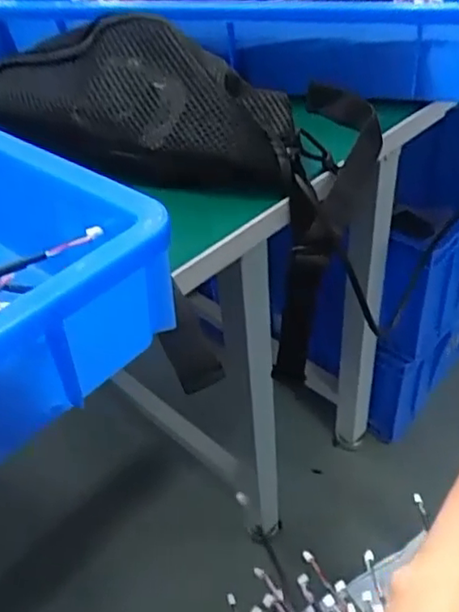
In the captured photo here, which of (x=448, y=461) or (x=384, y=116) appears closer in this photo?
(x=384, y=116)

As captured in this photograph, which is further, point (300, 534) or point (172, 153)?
point (300, 534)

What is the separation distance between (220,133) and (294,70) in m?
0.143

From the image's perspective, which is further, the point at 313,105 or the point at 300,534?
the point at 300,534

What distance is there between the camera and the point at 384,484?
1109mm

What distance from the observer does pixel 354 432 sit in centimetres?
106.7

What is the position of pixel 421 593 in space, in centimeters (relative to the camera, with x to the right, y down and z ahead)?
(8.5, 12.8, 27.0)

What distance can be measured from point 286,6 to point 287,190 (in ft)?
0.531

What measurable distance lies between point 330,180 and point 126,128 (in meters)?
0.143

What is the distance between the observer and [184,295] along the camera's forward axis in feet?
1.204

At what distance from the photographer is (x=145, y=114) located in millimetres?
411

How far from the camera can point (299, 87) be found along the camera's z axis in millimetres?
508

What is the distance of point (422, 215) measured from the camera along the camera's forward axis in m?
1.091

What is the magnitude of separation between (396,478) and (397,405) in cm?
19.5

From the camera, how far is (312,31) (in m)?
0.469

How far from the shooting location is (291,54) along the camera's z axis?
1.609 feet

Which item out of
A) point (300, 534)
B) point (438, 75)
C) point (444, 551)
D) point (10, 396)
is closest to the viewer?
point (10, 396)

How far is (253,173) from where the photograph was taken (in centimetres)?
40.1

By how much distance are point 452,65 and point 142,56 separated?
9.06 inches

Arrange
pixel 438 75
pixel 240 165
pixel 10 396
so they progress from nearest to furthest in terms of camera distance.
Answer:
pixel 10 396, pixel 240 165, pixel 438 75

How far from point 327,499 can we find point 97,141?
83.0 centimetres

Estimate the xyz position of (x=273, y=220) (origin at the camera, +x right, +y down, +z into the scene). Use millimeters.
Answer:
(29, -55, 399)

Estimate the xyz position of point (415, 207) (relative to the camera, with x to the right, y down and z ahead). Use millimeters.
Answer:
(329, -174, 1076)
